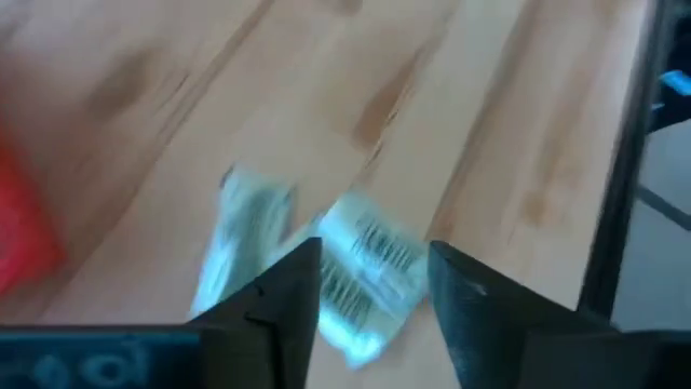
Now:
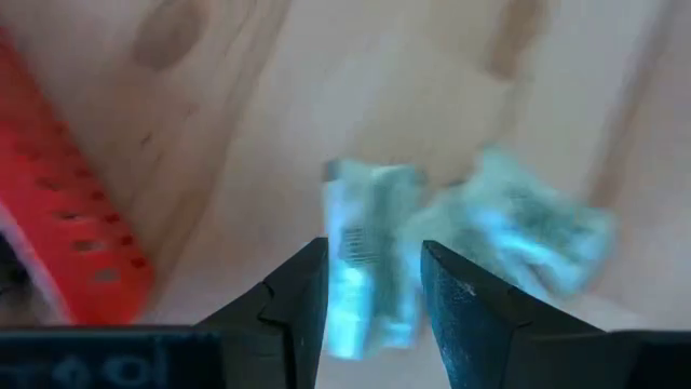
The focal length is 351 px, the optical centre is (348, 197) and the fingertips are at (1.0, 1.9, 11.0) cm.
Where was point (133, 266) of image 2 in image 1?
[51, 248]
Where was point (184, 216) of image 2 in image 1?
[101, 221]
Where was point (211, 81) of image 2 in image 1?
[141, 130]
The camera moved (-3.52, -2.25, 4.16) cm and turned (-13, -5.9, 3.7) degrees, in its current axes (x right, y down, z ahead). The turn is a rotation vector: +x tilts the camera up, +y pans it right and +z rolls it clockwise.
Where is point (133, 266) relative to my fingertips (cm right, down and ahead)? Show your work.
Match in image 1: (51, 248)
Lens distortion: small
With the camera's turn undone = (51, 248) rotated by (13, 5.9, -3.7) degrees = (112, 183)
Shift in y = 183 − 266 = -83 px
Pixels from centre = 183 − 197 = -14 px
Depth = (focal length × move down − pixels from centre × move ahead) ÷ shift = (351 × (-2.25) − (-14) × 4.16) ÷ (-83) = (-789.75 − (-58.24)) ÷ (-83) = -731.51 ÷ (-83) = 8.8 cm
Right of the camera = (x − centre x) × depth ÷ focal length = (133 − 348) × 8.8 ÷ 351 = -5.4 cm
Down from the camera = (y − centre y) × depth ÷ focal length = (266 − 197) × 8.8 ÷ 351 = 1.7 cm
Offset = (right, down, depth) − fingertips = (-5.4, 1.7, 8.8) − (1.0, 1.9, 11.0) = (-6.4, -0.2, -2.2) cm
Between the fingers? no
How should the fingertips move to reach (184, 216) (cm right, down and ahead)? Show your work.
Match in image 1: (101, 221)
Lens distortion: small
With the camera's turn undone = (101, 221) rotated by (13, 5.9, -3.7) degrees = (150, 156)
Shift in y = 156 − 216 = -60 px
Pixels from centre = 156 − 197 = -41 px
Depth = (focal length × move down − pixels from centre × move ahead) ÷ shift = (351 × (-2.25) − (-41) × 4.16) ÷ (-60) = (-789.75 − (-170.56)) ÷ (-60) = -619.19 ÷ (-60) = 10.3 cm
Right of the camera = (x − centre x) × depth ÷ focal length = (184 − 348) × 10.3 ÷ 351 = -4.8 cm
Down from the camera = (y − centre y) × depth ÷ focal length = (216 − 197) × 10.3 ÷ 351 = 0.6 cm
Offset = (right, down, depth) − fingertips = (-4.8, 0.6, 10.3) − (1.0, 1.9, 11.0) = (-5.8, -1.3, -0.7) cm
Between the fingers? no
